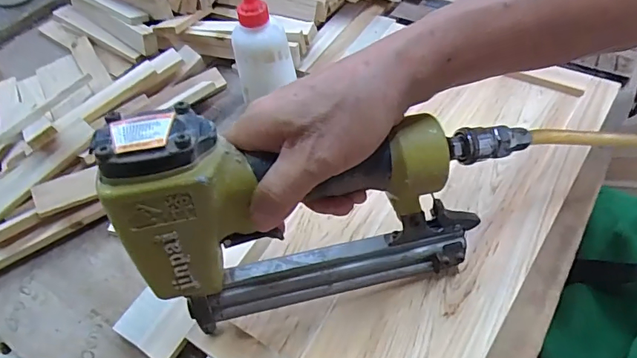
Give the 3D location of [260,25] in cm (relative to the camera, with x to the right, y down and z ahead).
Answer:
(-5.5, -14.7, 42.8)

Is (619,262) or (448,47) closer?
(448,47)

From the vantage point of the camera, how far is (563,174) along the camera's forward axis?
389 mm

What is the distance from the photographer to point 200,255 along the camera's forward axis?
9.88 inches

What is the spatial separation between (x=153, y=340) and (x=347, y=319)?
0.146 m

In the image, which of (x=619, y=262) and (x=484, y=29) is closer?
(x=484, y=29)

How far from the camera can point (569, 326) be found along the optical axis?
409 millimetres

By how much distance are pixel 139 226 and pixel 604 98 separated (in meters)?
0.446

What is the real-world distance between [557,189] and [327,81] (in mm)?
260

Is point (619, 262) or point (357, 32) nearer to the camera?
point (619, 262)

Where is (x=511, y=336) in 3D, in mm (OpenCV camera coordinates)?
(143, 116, 330)

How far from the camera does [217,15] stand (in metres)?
0.647

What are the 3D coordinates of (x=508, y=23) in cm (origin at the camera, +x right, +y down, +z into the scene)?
(10.2, -8.3, 23.9)

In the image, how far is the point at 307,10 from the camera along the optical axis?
57.7cm

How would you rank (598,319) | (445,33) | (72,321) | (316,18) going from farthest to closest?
1. (316,18)
2. (598,319)
3. (72,321)
4. (445,33)

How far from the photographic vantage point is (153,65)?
19.82 inches

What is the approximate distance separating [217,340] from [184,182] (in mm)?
159

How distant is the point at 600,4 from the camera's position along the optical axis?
247 millimetres

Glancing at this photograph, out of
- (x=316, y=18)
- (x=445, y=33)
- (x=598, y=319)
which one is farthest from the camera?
(x=316, y=18)

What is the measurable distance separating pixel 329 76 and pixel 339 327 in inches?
7.61

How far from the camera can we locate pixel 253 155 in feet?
0.819

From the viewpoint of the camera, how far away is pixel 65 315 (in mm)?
371

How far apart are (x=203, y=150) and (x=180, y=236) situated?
4.8 centimetres
